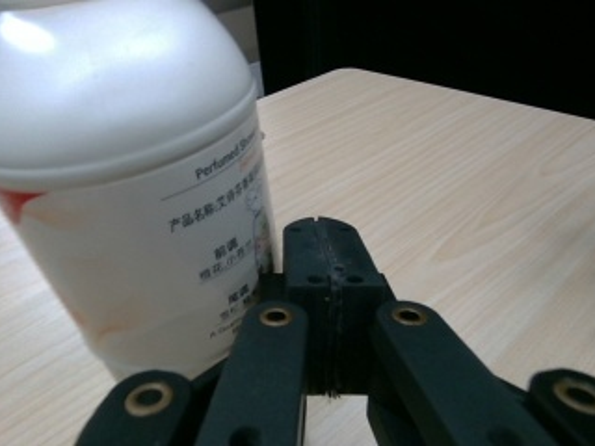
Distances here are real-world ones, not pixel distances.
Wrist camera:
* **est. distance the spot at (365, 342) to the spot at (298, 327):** 0.9 inches.
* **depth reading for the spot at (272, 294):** 3.6 inches.
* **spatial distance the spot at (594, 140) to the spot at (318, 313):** 16.4 inches.
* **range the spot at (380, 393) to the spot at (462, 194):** 11.2 inches.
